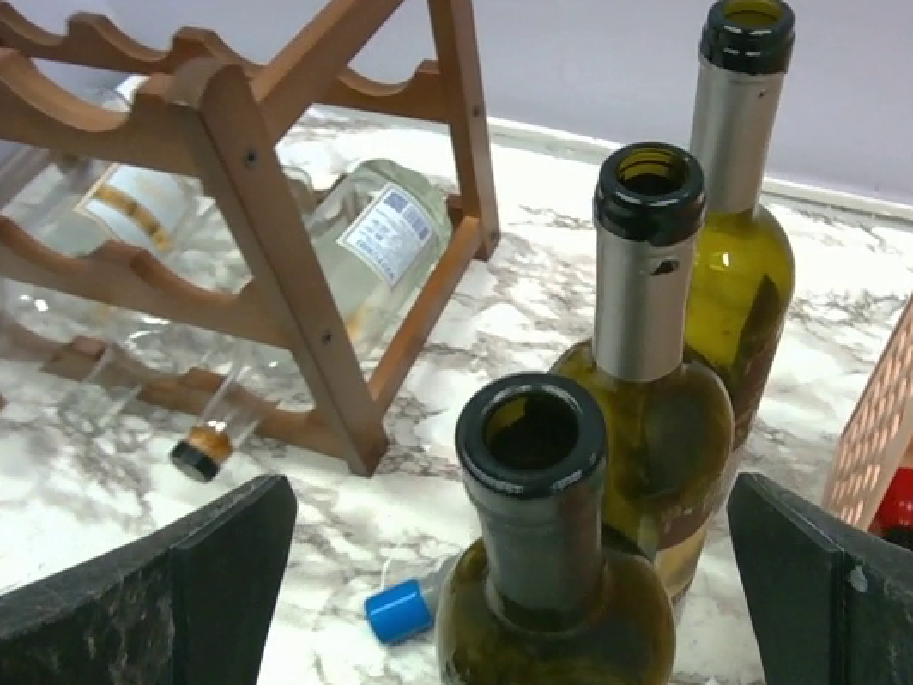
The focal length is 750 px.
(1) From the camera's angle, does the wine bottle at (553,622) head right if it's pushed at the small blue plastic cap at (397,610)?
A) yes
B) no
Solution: B
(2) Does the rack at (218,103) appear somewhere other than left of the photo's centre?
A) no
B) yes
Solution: A
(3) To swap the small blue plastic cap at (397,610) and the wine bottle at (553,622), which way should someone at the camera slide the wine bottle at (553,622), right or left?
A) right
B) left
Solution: B
